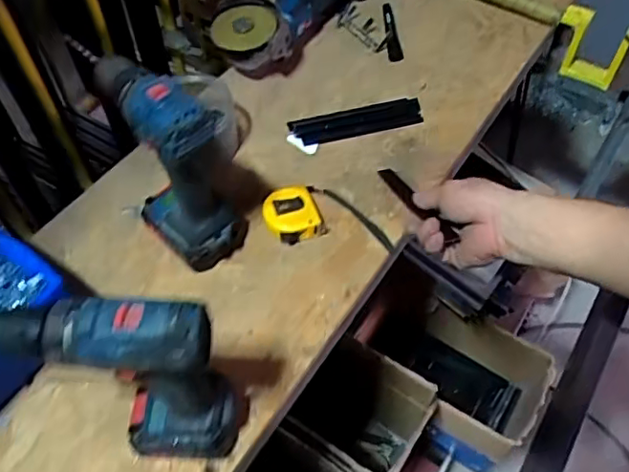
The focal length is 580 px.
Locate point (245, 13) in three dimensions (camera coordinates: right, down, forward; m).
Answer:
(-0.096, -0.307, 0.783)

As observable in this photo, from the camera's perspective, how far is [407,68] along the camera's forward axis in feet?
2.752

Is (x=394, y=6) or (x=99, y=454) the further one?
(x=394, y=6)

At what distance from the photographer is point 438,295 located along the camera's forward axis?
1.142 m

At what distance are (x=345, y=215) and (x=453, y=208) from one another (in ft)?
0.536

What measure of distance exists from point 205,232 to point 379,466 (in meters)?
0.788

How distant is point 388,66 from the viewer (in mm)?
849

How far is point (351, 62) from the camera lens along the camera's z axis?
0.853 metres

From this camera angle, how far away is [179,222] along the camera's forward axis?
62.0 cm

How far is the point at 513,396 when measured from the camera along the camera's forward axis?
1.271 m

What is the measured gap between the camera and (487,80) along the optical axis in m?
0.835

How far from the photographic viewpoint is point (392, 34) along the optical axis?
34.00 inches

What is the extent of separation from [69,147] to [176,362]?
0.736 m

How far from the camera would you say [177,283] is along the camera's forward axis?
0.658 meters

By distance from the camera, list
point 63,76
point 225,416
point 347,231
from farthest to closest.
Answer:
point 63,76
point 347,231
point 225,416

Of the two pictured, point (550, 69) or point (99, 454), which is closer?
point (99, 454)

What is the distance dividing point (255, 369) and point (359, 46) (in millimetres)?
544

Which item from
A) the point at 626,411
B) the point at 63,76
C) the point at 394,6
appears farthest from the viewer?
the point at 63,76

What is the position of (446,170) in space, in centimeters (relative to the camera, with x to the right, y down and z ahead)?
(17.2, -8.5, 75.1)

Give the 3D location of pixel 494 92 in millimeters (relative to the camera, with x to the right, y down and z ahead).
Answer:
(257, -206, 823)

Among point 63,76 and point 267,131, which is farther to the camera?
point 63,76

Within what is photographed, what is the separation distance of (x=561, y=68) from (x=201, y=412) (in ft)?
2.818
